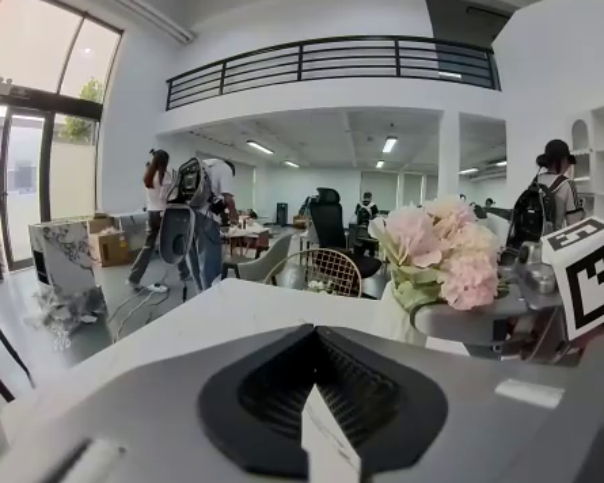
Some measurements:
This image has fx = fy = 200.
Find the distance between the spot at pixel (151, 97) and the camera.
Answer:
3191 mm
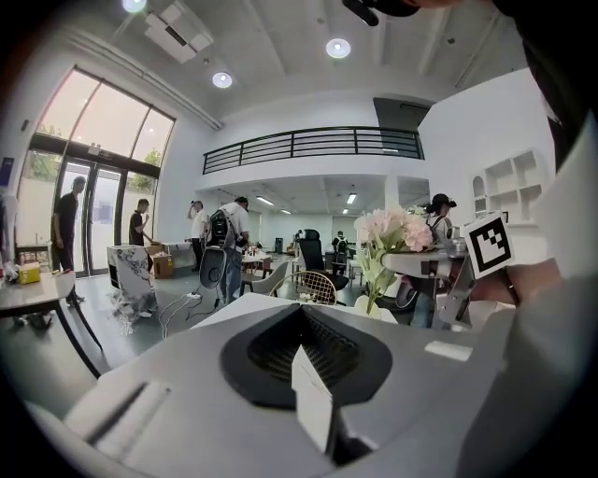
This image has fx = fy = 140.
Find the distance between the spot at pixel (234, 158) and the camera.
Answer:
3688 mm
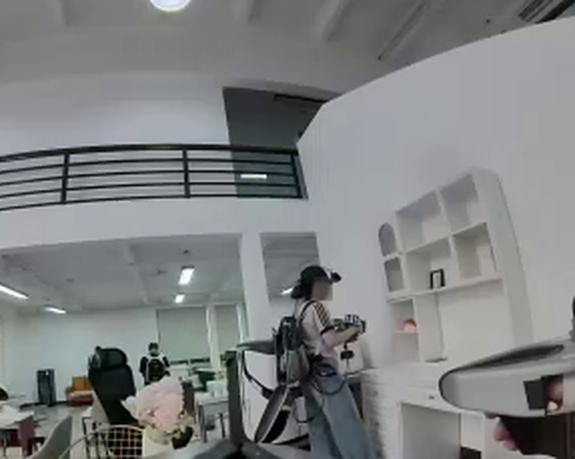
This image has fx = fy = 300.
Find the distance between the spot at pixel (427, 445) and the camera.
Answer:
1727 mm
